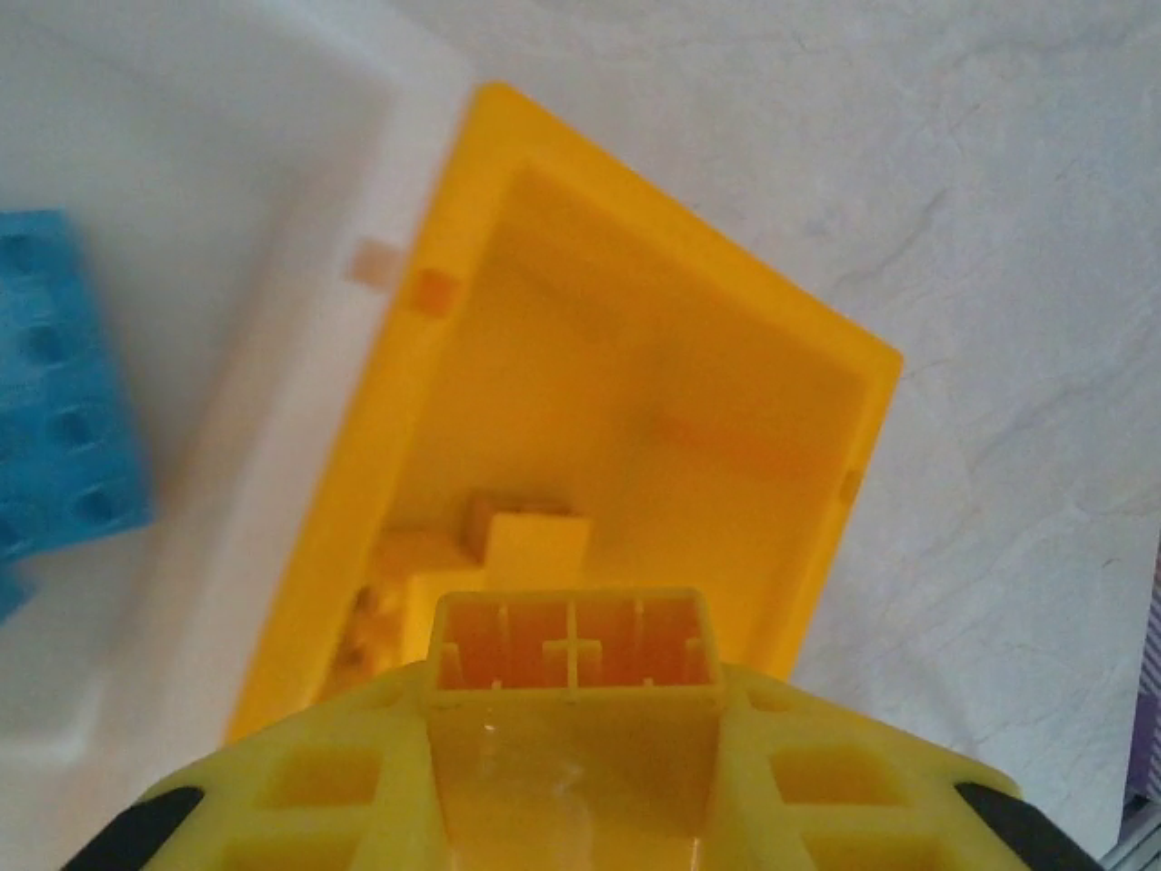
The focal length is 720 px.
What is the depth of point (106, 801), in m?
0.17
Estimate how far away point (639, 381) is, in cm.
22.5
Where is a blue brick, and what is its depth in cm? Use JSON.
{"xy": [75, 479], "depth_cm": 13.7}
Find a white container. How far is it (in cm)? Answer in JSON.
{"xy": [231, 146], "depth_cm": 15.8}
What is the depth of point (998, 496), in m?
0.35
